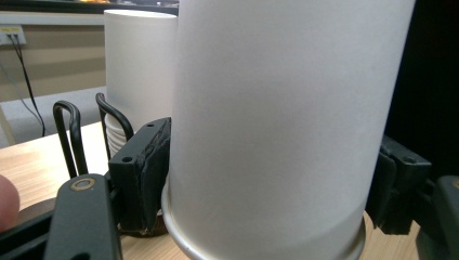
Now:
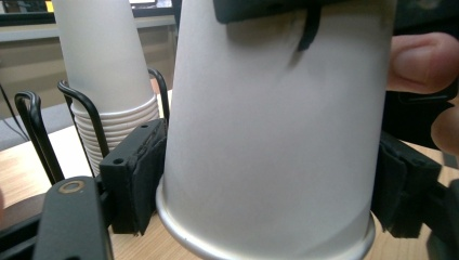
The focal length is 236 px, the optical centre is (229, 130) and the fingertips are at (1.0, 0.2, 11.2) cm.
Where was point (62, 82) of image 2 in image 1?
[100, 95]
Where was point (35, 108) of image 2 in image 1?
[75, 124]
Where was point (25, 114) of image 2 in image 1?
[62, 124]
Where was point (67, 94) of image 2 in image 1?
[103, 109]
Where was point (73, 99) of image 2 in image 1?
[108, 114]
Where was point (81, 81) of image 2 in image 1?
[120, 99]
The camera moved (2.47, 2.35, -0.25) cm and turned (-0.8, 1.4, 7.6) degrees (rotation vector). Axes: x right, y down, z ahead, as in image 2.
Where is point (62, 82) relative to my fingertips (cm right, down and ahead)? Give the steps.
Same point in image 1: (100, 95)
Lens distortion: small
Without the rotation = (100, 95) rotated by (0.8, -1.4, -7.6) degrees = (88, 109)
Disparity in y = 109 - 82 = 27 px
Pixels from centre = 109 - 130 = -21 px
Depth = (focal length * move down - pixels from centre * move ahead) / disparity = (236 * 2.35 - (-21) * (-0.25)) / 27 = (554.6 - 5.25) / 27 = 549.35 / 27 = 20.3 cm
Right of the camera: about -14.5 cm
Down from the camera: about -4.1 cm
From the fingertips = (right, down, depth) - fingertips = (-14.5, -4.1, 20.3) - (1.0, 0.2, 11.2) = (-15.5, -4.3, 9.1) cm
Between the fingers? no
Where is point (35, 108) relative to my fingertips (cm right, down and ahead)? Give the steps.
Same point in image 1: (75, 124)
Lens distortion: small
Without the rotation = (75, 124) rotated by (0.8, -1.4, -7.6) degrees = (67, 142)
Disparity in y = 142 - 108 = 34 px
Pixels from centre = 142 - 130 = 12 px
Depth = (focal length * move down - pixels from centre * move ahead) / disparity = (236 * 2.35 - 12 * (-0.25)) / 34 = (554.6 - (-3)) / 34 = 557.6 / 34 = 16.4 cm
Right of the camera: about -13.7 cm
Down from the camera: about -1.5 cm
From the fingertips = (right, down, depth) - fingertips = (-13.7, -1.5, 16.4) - (1.0, 0.2, 11.2) = (-14.7, -1.7, 5.2) cm
Between the fingers? no
